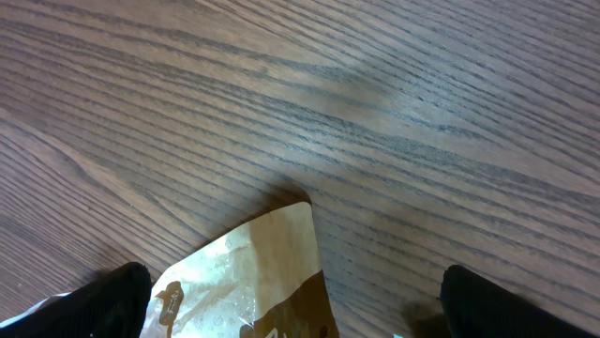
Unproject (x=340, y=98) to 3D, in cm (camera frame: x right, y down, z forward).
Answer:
(2.4, -3.8, 16.6)

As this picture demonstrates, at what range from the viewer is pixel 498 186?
157mm

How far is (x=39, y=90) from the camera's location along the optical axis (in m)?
0.202

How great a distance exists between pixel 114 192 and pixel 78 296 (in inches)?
5.89

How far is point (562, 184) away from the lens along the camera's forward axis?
0.151m

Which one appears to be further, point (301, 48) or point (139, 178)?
point (139, 178)

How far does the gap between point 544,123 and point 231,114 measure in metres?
0.164

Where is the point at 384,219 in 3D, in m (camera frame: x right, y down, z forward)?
(0.049, 0.029, 0.170)

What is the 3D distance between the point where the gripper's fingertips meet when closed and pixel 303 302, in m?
0.076

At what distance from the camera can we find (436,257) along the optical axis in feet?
0.549

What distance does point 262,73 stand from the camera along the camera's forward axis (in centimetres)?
17.2

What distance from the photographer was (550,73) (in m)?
0.146

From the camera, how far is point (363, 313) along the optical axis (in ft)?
0.588

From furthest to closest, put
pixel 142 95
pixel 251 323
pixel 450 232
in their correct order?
pixel 142 95, pixel 450 232, pixel 251 323

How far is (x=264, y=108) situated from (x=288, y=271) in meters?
0.090

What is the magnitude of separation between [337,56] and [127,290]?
0.141 m

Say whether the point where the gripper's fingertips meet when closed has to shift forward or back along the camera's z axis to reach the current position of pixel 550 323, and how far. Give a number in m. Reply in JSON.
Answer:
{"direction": "back", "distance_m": 0.035}

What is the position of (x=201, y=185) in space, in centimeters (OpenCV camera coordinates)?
(-6.0, 1.1, 18.8)

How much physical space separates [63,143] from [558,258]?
304mm

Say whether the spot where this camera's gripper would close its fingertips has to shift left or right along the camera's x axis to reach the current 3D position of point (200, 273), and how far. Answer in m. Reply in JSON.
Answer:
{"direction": "left", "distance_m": 0.050}

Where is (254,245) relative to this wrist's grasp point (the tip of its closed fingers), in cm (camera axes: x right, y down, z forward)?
(-2.0, 0.2, 5.0)

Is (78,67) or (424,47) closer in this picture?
(424,47)

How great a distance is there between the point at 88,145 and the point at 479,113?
9.29 inches

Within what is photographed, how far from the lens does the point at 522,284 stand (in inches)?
6.33

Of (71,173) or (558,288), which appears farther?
(71,173)

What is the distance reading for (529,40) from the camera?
14.6 cm

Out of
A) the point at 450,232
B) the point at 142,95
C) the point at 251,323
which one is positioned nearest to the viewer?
the point at 251,323
